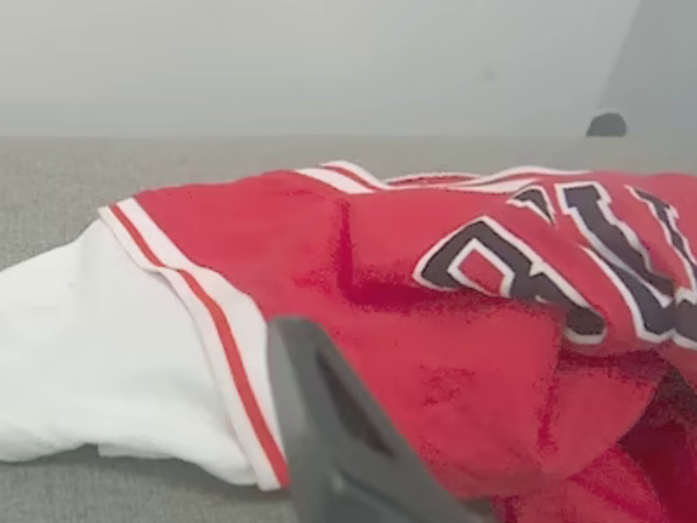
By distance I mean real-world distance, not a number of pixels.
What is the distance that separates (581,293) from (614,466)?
2.19 inches

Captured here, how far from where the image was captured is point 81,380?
0.229m

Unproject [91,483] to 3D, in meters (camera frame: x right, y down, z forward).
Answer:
(-0.069, 0.061, 0.232)

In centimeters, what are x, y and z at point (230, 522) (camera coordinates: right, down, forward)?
(-3.1, 6.9, 23.5)

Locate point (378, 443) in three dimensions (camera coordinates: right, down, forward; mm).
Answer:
(2, 17, 88)

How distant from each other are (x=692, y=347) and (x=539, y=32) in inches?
19.92

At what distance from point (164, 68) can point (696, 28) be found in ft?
1.351

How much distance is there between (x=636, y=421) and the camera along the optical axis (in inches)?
9.91

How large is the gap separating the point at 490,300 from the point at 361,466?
0.495ft

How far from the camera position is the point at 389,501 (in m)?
0.081

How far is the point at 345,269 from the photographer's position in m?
0.247

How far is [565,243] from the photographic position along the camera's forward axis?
0.228m

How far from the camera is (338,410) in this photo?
0.092 m

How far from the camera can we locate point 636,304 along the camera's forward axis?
22.1 centimetres

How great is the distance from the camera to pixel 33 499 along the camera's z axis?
22.3 cm

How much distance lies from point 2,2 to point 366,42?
0.859 feet

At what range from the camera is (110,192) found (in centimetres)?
35.6
